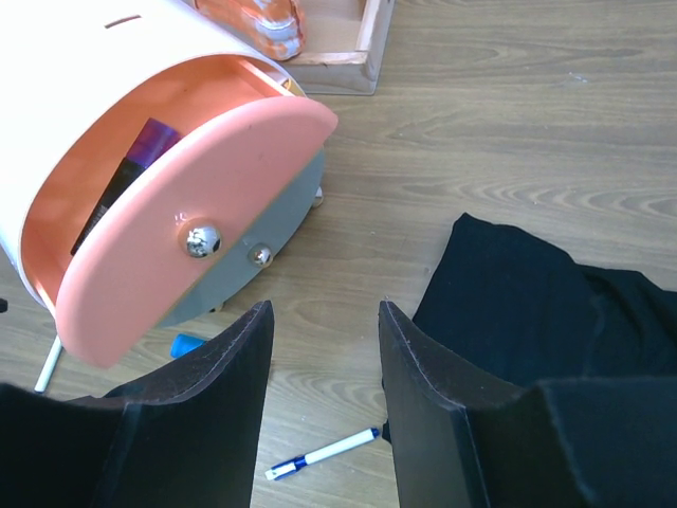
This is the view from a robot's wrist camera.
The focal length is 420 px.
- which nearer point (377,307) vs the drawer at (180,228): the drawer at (180,228)
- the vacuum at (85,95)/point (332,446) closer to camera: vacuum not found
